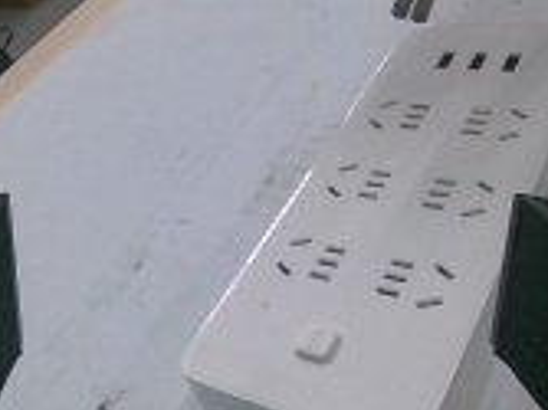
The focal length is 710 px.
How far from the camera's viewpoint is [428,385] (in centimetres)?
21.1

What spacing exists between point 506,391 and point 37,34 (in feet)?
7.47

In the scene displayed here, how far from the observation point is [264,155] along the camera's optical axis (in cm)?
36.4

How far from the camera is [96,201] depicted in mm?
374

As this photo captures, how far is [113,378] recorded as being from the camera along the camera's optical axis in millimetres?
281

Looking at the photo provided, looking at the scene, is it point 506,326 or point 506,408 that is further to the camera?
point 506,408

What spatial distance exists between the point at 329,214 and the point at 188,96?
0.597 ft

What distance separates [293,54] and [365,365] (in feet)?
0.82

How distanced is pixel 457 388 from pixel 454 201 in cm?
7.4

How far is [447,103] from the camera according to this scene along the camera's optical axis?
307 mm

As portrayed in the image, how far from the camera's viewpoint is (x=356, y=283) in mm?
247

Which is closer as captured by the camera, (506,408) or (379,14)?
(506,408)

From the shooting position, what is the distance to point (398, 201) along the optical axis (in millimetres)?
271

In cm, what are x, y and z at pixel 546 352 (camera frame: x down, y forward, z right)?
(2.0, 10.1, 3.7)

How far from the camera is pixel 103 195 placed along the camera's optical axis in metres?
0.38

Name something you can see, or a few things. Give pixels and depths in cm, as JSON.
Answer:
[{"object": "white power strip", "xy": [392, 270], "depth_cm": 24.8}]

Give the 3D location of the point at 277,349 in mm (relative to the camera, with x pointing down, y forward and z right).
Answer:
(48, 234, 1)

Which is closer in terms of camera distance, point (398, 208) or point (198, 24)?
point (398, 208)
